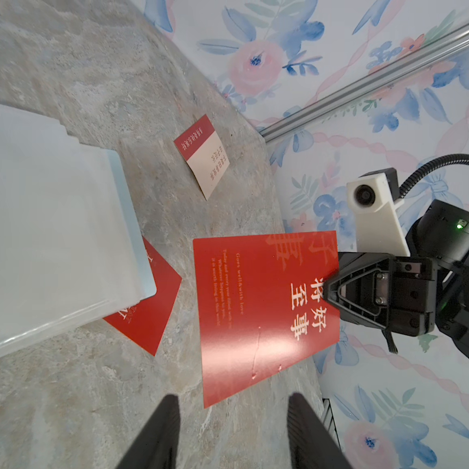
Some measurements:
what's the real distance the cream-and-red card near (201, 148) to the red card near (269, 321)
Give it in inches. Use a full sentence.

The distance of the cream-and-red card near (201, 148) from the red card near (269, 321) is about 12.8 inches.

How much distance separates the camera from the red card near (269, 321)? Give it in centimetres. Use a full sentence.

From where the picture was taken, the red card near (269, 321) is about 19.3 centimetres away.

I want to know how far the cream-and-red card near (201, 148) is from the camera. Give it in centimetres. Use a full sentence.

Looking through the camera, the cream-and-red card near (201, 148) is about 43.9 centimetres away.

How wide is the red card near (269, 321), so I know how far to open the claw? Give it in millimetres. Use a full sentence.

The breadth of the red card near (269, 321) is about 94 millimetres.

